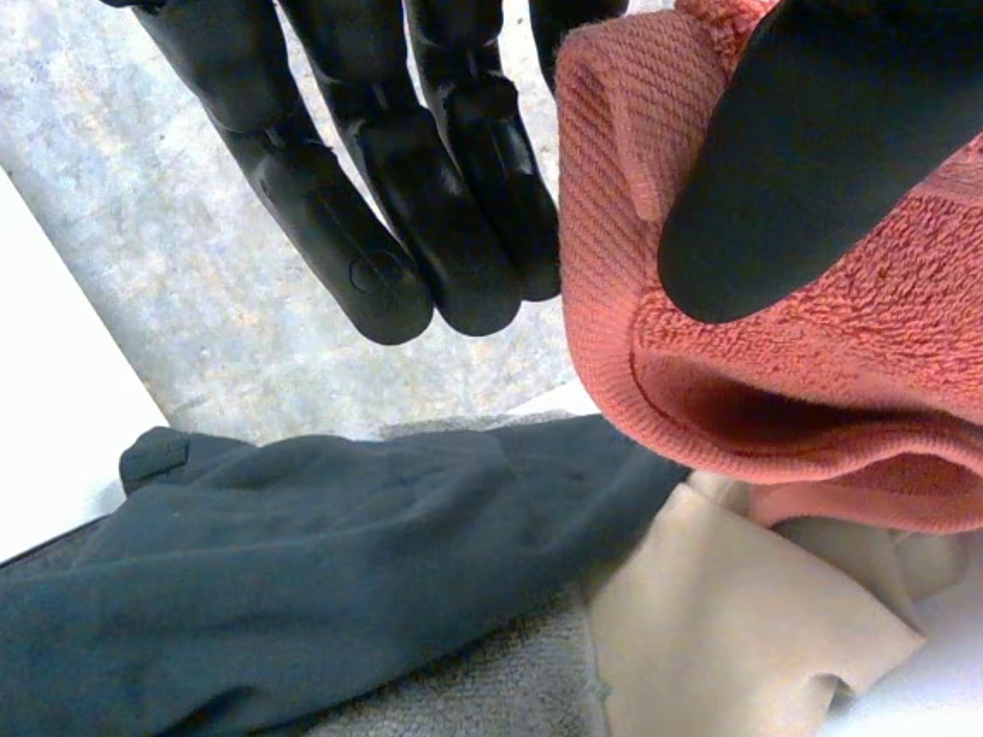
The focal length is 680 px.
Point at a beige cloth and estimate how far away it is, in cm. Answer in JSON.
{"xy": [730, 634], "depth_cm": 23.6}
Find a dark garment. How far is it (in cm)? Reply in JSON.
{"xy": [262, 585], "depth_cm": 22.9}
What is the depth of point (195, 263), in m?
0.574
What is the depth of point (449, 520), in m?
0.258
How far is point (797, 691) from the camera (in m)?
0.218
